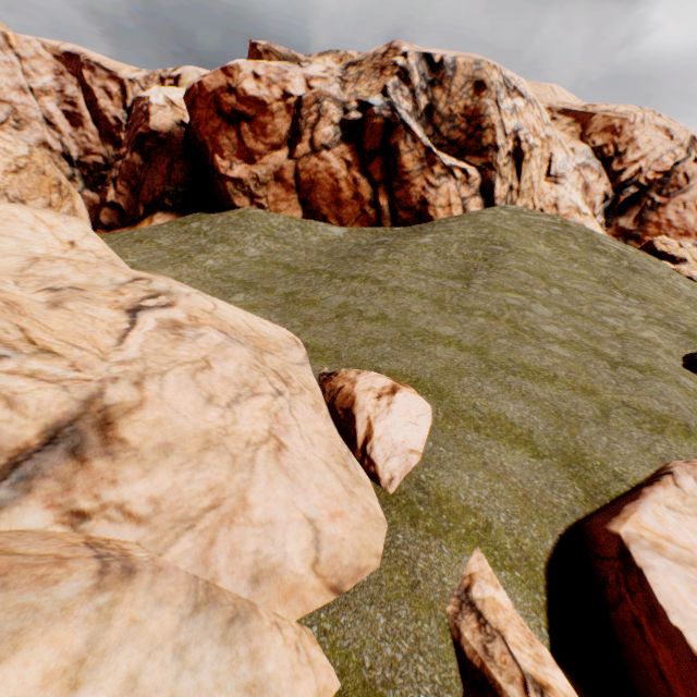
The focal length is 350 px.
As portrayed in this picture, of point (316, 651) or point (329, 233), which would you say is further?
point (329, 233)

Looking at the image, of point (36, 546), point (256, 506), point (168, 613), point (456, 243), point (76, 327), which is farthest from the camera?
point (456, 243)

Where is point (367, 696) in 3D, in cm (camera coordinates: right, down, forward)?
(22, 397, 398)

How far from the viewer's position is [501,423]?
27.7ft

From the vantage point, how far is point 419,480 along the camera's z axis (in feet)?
21.9

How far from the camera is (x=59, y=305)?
7.63 metres

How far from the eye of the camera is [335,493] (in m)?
5.99

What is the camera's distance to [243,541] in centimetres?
508

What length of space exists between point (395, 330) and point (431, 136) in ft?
78.5

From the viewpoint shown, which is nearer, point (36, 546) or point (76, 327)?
point (36, 546)

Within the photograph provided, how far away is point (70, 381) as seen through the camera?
19.1 ft

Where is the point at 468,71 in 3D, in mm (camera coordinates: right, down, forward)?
(9561, -22020, 27688)

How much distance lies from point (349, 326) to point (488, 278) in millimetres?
8536

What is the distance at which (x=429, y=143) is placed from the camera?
26.9 meters

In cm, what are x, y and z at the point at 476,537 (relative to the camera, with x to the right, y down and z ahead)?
(213, 315, 580)

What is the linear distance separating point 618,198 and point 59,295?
5298 cm

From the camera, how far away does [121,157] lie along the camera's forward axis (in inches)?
1353

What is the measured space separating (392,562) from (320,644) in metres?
1.43

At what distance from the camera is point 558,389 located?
9750mm

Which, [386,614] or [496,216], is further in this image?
[496,216]

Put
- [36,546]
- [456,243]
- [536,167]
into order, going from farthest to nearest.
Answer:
[536,167], [456,243], [36,546]

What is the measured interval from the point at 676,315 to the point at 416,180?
18.7m

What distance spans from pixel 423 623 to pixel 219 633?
258 centimetres
